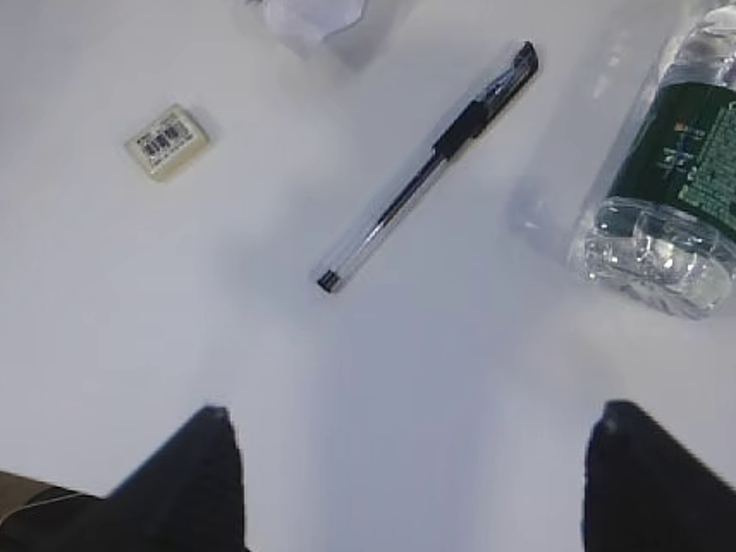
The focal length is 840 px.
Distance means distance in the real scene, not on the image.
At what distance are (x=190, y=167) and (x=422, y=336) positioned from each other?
0.14 meters

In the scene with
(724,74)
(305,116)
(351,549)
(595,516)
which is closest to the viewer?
(595,516)

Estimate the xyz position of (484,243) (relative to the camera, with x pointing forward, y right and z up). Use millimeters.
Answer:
(382, 53, 15)

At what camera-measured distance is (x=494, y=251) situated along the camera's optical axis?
381 millimetres

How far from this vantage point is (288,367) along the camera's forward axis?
15.16 inches

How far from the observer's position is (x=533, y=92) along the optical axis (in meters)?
0.39

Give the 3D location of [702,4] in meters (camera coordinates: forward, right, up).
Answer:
(0.389, 0.158, 0.128)

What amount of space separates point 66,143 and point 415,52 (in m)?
0.18

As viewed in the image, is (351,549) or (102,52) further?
(102,52)

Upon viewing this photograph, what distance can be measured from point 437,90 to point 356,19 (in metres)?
0.05

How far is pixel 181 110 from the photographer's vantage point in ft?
1.33

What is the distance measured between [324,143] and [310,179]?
19 millimetres

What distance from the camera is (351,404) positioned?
14.87 inches

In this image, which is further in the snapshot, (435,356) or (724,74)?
(435,356)

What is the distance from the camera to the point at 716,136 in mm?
318

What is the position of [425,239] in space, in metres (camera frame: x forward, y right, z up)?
(0.387, 0.027, 0.017)

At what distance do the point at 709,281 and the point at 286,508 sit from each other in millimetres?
201

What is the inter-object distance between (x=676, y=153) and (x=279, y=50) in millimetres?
198

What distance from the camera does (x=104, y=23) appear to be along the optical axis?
43.1 centimetres

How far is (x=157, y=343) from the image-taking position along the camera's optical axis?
0.40 m

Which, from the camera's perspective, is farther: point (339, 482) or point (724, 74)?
point (339, 482)

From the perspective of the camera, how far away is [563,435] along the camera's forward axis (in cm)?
36.2

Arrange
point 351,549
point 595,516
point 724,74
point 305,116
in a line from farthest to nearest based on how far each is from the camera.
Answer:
point 305,116 → point 351,549 → point 724,74 → point 595,516
